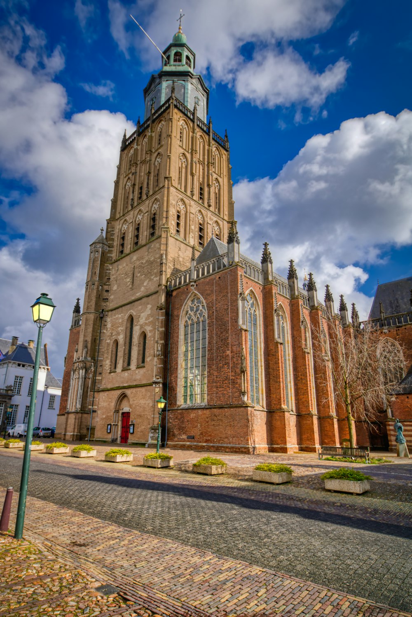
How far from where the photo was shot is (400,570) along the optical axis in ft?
15.2

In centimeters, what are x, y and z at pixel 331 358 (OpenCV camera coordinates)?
(1002, 402, 2856)

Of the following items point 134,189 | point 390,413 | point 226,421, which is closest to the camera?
point 226,421

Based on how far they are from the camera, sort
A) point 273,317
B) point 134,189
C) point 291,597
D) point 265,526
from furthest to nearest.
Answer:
1. point 134,189
2. point 273,317
3. point 265,526
4. point 291,597

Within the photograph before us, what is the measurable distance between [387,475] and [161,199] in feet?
89.1

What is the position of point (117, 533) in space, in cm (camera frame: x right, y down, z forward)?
(-150, 382, 607)

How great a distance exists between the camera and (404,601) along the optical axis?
12.6 feet

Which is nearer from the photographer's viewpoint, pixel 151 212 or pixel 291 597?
pixel 291 597

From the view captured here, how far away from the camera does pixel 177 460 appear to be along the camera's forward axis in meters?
17.0

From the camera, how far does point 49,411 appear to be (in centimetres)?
5769

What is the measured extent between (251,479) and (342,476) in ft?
10.1

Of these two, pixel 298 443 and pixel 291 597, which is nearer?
pixel 291 597

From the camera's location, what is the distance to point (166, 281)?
28547mm

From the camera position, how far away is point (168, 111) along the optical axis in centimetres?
3550

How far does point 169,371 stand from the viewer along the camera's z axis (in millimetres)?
25984

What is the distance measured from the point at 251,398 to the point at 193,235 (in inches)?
676

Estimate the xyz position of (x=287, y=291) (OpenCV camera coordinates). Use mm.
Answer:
(6522, -1387, 28656)

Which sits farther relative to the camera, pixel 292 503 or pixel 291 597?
pixel 292 503

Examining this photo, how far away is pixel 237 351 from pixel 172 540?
16122mm

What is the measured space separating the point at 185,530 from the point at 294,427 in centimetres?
2000

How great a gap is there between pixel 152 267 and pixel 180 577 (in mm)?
27175

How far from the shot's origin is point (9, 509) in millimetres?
5852

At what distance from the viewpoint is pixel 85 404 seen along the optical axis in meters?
33.0
